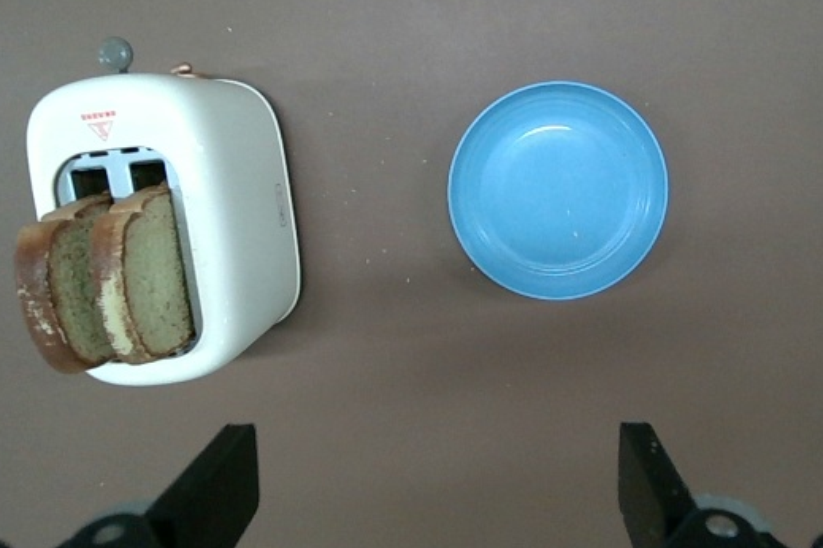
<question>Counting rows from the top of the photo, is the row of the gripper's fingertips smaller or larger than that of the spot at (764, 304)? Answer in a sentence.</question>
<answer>The row number is larger for the gripper's fingertips.</answer>
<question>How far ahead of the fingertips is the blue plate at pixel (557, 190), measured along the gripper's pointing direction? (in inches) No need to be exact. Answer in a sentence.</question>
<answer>The approach-axis offset between the TCP and the blue plate is 16 in.</answer>
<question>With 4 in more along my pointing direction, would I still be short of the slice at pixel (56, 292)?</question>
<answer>yes</answer>
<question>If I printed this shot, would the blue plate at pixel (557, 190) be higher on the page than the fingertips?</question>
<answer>Yes.</answer>
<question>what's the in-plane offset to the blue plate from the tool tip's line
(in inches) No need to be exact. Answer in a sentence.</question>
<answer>In the wrist camera view, aligning the jaws with the blue plate takes a move of 3 in to the right and 2 in up.</answer>
